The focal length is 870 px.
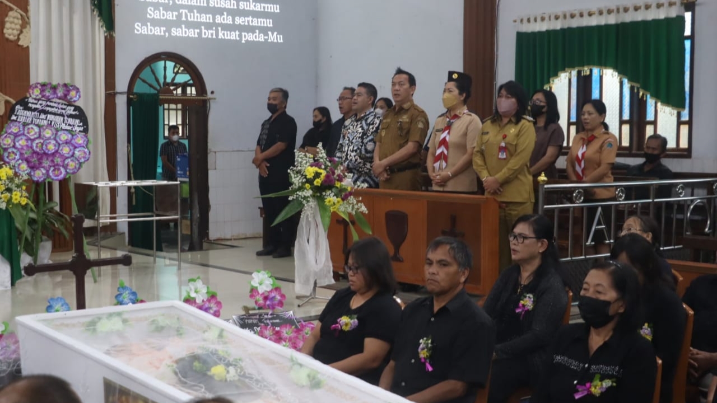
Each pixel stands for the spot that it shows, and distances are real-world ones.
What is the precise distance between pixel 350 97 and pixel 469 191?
236 cm

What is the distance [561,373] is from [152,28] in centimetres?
846

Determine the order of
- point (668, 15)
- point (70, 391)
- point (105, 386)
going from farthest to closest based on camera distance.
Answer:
1. point (668, 15)
2. point (105, 386)
3. point (70, 391)

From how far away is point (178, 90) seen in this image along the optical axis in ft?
38.8

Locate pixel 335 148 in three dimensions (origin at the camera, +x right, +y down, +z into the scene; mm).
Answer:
(-251, -578, 9453)

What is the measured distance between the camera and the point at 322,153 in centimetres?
649

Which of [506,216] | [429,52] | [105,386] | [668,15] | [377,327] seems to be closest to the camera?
[105,386]

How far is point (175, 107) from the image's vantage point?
526 inches

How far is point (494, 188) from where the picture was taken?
6477mm

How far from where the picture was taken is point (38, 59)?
31.3 feet

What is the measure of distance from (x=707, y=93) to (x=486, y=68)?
2594mm

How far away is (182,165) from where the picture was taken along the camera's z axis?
37.4 feet

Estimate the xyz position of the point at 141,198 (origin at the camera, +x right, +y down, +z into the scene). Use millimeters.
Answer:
(-2590, -37, 10461)

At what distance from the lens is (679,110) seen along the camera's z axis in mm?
8055

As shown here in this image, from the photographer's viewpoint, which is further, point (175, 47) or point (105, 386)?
point (175, 47)

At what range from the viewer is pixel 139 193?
34.3ft

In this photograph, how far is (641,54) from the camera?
27.1ft

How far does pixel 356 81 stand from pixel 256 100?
4.42 ft

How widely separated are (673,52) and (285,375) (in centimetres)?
666

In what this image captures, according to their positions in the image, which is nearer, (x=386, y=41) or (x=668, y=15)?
(x=668, y=15)

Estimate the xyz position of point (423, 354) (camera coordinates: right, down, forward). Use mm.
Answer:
(239, 564, 3232)

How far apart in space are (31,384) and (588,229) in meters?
5.85

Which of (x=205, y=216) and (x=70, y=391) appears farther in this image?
(x=205, y=216)
